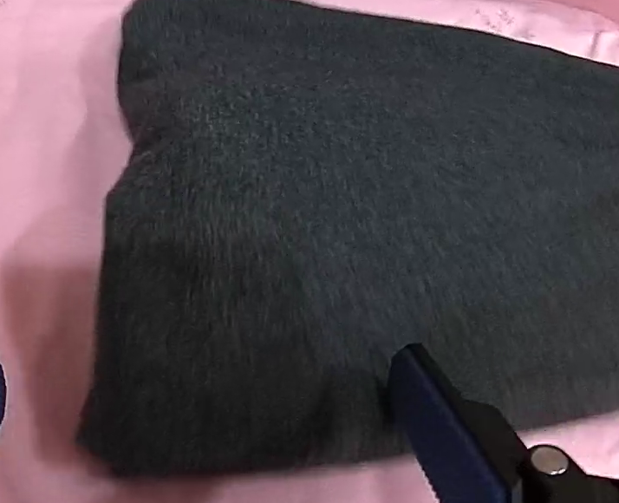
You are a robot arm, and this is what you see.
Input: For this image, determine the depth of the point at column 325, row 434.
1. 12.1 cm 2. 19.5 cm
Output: 1. 12.1 cm
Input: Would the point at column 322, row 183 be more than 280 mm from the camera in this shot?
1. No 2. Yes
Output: 1. No
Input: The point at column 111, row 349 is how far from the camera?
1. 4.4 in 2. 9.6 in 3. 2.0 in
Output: 1. 4.4 in
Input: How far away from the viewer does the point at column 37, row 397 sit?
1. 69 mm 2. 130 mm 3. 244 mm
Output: 2. 130 mm
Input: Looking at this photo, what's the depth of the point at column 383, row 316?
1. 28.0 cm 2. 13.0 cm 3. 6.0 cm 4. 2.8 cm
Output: 2. 13.0 cm
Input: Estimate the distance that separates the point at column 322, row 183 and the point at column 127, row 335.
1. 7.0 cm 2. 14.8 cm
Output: 1. 7.0 cm
